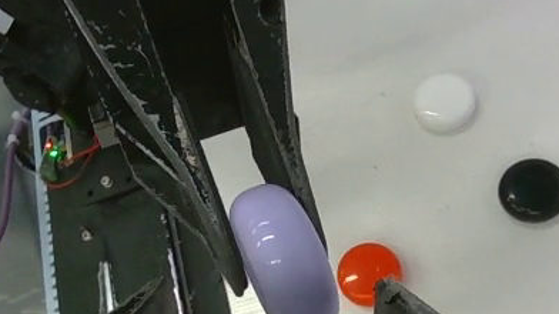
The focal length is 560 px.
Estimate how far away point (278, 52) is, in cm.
17.0
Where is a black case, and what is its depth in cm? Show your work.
Pixel: (532, 189)
Edge pixels: (534, 159), (534, 221)
Size in pixels = 221 - 159 = 62 px
Physical size ≈ 4.8 cm
Depth = focal length × physical size / size in pixels = 560 × 4.8 / 62 = 43.4 cm
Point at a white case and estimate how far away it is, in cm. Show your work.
Pixel: (445, 102)
Edge pixels: (414, 104), (477, 104)
Size in pixels = 477 - 414 = 63 px
Physical size ≈ 4.9 cm
Depth = focal length × physical size / size in pixels = 560 × 4.9 / 63 = 43.6 cm
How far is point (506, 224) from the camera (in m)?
0.42
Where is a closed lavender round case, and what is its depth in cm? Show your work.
Pixel: (284, 261)
Edge pixels: (250, 280), (323, 244)
Size in pixels = √((323 - 250)² + (280 - 244)²) = 81 px
Physical size ≈ 2.2 cm
Depth = focal length × physical size / size in pixels = 560 × 2.2 / 81 = 15.2 cm
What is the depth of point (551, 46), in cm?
45.2
